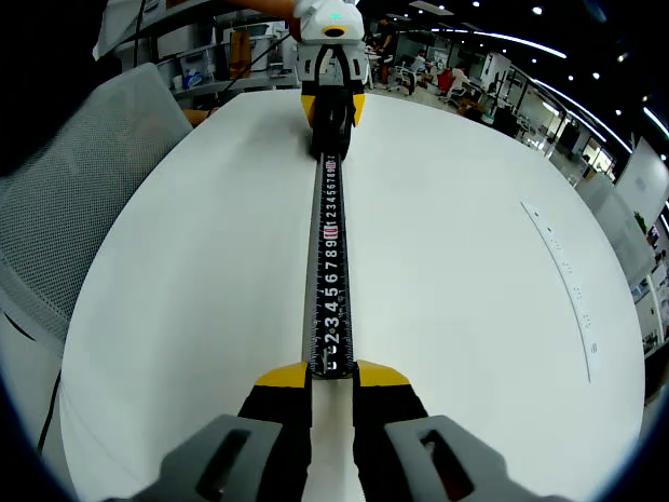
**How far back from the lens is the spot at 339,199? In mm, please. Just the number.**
200

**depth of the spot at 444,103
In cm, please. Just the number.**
363.8

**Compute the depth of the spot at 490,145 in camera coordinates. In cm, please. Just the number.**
42.3

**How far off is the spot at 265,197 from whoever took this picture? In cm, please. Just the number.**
21.3

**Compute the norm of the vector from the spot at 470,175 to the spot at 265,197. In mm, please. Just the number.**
294

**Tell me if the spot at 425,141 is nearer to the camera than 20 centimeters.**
no

